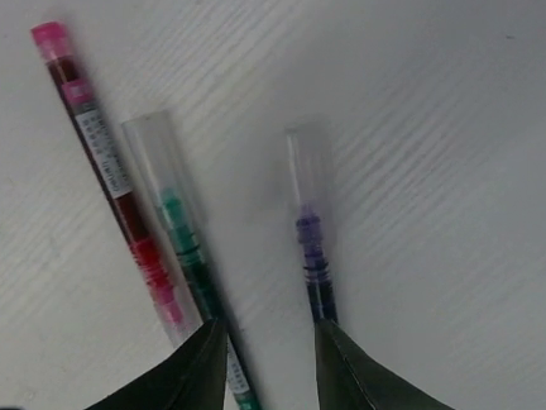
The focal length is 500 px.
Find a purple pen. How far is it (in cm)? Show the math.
Pixel: (310, 172)
Opposite edges: (295, 225), (330, 221)
Size in pixels = sqrt((330 - 295)**2 + (225 - 221)**2) = 35 px
True size ~ 1.3 cm
Distance = focal length * true size / size in pixels = 500 * 1.3 / 35 = 18.6 cm
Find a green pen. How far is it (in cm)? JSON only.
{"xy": [147, 133], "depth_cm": 16.9}
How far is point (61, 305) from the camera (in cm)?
19.9
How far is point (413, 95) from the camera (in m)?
0.17
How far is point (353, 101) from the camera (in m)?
0.17
